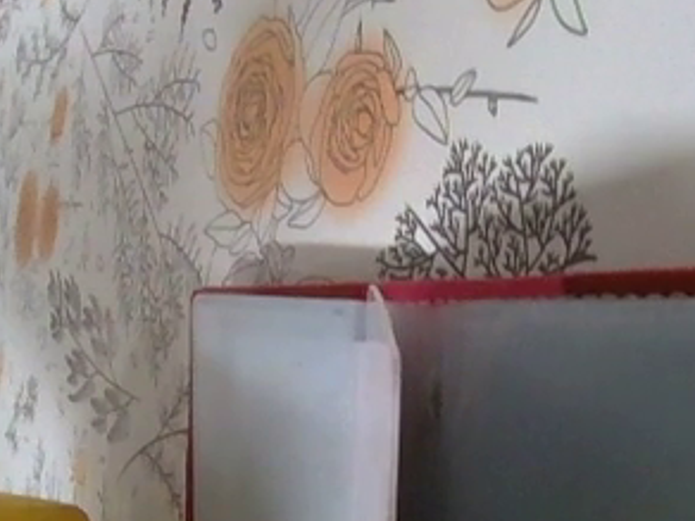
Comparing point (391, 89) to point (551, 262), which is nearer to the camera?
point (551, 262)

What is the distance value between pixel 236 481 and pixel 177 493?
0.056 m

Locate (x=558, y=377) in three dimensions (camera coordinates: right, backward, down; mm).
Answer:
(22, -98, 12)

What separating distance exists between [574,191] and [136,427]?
0.523 ft

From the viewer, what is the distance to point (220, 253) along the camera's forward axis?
20.3 centimetres

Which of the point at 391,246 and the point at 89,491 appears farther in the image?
the point at 89,491

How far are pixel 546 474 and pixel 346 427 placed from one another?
0.038m

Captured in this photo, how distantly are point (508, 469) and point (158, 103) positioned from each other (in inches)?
6.74

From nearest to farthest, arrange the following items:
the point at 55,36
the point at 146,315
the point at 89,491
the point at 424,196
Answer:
the point at 424,196, the point at 146,315, the point at 89,491, the point at 55,36

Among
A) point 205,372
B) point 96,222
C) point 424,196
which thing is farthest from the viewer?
point 96,222

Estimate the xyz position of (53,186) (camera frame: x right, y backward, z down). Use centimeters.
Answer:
(-10.6, -34.2, -2.6)

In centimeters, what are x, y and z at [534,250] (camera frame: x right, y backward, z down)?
(2.3, -11.6, -0.1)

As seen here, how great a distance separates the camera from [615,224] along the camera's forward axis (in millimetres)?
105

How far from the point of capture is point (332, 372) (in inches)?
5.30

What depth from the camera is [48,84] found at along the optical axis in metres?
0.365

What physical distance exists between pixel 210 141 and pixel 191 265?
0.028 metres

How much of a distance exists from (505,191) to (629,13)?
2.7 cm

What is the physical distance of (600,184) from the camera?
107 millimetres

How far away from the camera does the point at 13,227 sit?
40.1 cm

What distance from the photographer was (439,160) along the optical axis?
5.33 inches

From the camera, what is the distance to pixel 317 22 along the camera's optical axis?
17.4 centimetres

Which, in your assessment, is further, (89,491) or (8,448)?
(8,448)

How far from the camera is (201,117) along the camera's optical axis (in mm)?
220
